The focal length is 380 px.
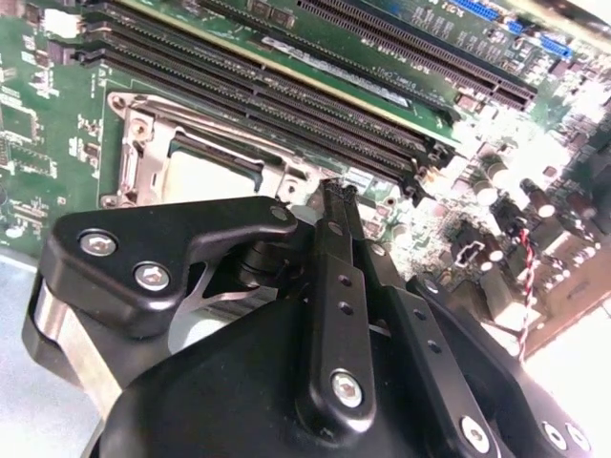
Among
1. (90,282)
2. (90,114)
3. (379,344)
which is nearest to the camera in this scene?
(90,282)

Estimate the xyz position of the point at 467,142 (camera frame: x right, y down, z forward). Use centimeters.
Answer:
(5.8, -3.0, 13.5)

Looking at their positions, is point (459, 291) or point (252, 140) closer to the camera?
point (252, 140)

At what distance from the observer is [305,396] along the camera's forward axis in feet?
0.203

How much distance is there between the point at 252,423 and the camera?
58mm

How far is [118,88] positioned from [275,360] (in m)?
0.139

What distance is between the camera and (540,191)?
0.161 meters

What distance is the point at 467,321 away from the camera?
109 millimetres

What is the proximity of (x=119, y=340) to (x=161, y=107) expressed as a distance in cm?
11.5

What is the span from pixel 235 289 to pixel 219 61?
8.9cm

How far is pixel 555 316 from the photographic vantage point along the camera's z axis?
0.542 ft

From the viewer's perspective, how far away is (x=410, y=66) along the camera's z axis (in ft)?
0.456

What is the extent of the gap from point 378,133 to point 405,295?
0.259ft

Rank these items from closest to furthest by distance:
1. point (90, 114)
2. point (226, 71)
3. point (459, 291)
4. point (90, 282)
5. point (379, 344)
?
point (90, 282) < point (379, 344) < point (226, 71) < point (90, 114) < point (459, 291)

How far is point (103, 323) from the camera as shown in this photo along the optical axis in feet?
0.227

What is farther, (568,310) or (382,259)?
(568,310)

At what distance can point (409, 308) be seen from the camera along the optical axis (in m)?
0.092

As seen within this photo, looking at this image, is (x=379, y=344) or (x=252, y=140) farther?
(x=252, y=140)

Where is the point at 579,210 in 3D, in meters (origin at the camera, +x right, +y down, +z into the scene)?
(0.115, -0.007, 0.157)

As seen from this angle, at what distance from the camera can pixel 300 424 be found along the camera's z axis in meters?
0.062

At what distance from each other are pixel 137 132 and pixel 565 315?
19.9 cm

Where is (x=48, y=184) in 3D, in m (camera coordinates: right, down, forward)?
(-0.130, -0.022, 0.190)

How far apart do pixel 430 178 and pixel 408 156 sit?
0.015m
